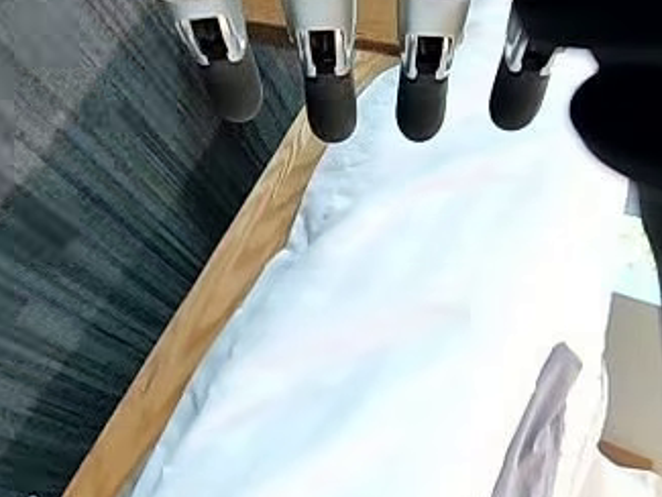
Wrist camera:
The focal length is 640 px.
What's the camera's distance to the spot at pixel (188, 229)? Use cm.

Maybe 81.9 cm.

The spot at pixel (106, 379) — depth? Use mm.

Depth: 784 mm.

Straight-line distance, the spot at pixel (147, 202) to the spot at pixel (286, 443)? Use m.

Somewhere around 0.440 m.

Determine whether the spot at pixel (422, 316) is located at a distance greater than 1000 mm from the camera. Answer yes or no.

no

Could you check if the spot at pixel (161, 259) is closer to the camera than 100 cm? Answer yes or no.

yes

